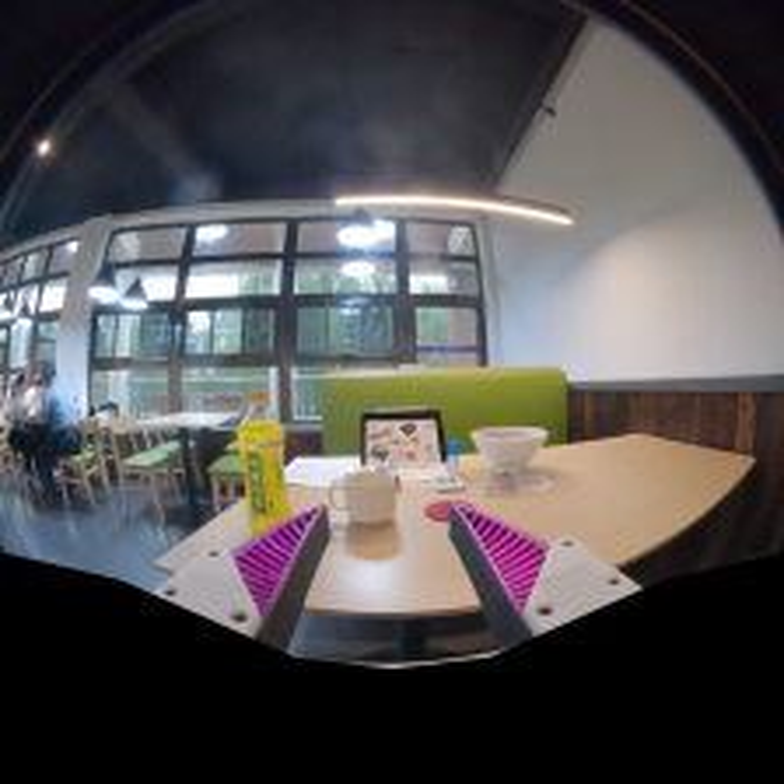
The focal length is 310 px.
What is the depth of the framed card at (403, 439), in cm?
94.5
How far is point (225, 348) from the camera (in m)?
3.094
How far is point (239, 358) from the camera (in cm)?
314.7
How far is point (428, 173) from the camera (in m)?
2.654
